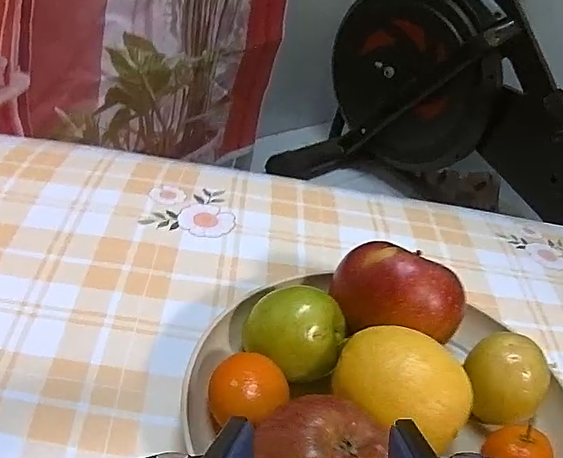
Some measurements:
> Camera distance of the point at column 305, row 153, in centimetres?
The point at column 305, row 153 sits about 149.2 cm away.
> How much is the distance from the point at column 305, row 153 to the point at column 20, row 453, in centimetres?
I'd say 131.0 cm.
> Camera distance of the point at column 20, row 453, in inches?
8.9 in from the camera.
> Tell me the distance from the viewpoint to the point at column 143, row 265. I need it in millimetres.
Roughly 344 mm from the viewpoint.
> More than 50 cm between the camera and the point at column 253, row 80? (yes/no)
Yes.
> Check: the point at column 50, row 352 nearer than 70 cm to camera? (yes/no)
Yes.
